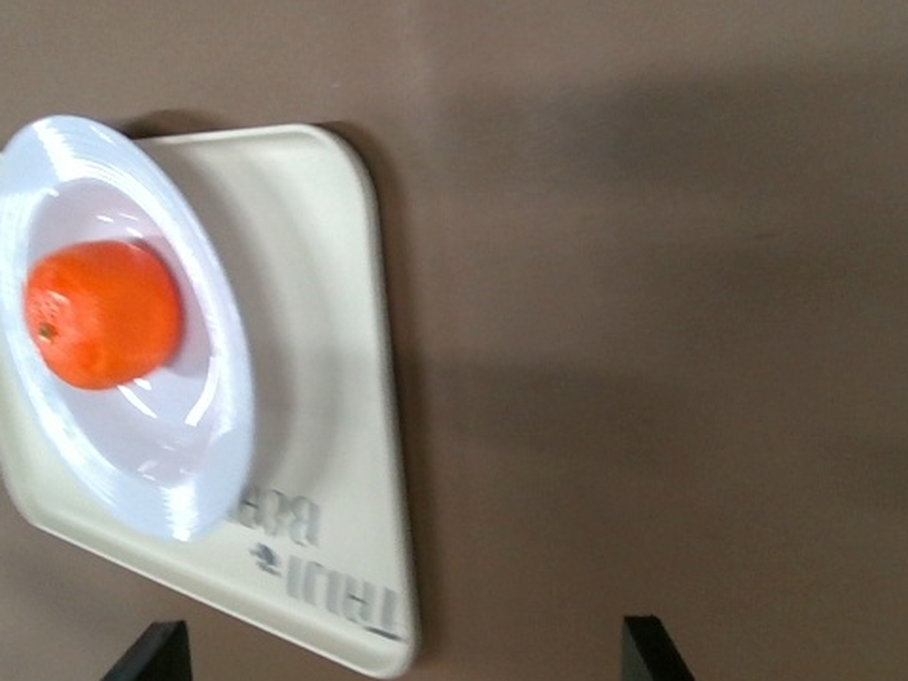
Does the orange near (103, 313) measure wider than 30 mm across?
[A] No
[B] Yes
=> [B] Yes
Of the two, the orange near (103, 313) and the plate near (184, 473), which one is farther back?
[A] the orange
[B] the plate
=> [B] the plate
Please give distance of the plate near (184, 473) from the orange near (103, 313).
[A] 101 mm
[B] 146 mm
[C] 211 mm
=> [A] 101 mm
